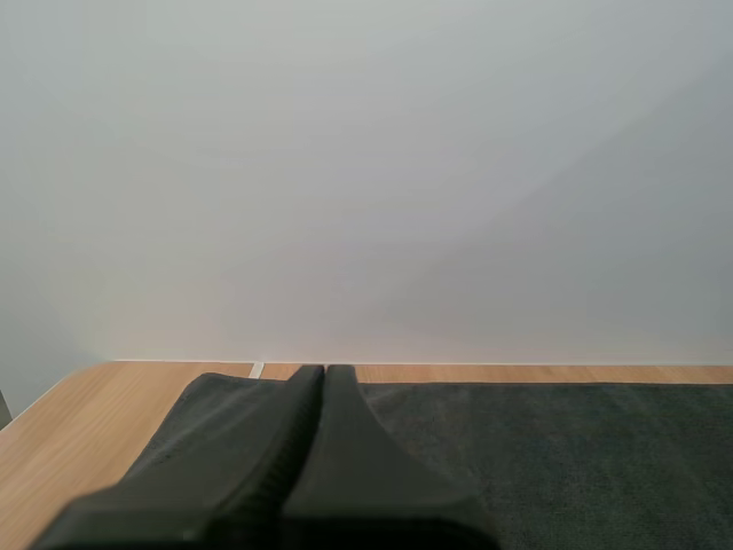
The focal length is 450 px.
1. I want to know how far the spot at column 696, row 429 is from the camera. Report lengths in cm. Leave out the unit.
41.3
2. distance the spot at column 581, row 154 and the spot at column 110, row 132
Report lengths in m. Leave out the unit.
0.459
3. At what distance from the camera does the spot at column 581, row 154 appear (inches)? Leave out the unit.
16.9
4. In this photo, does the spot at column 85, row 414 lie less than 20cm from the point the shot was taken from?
No.
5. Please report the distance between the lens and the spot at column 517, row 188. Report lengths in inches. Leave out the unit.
17.5
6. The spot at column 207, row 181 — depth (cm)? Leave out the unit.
44.8
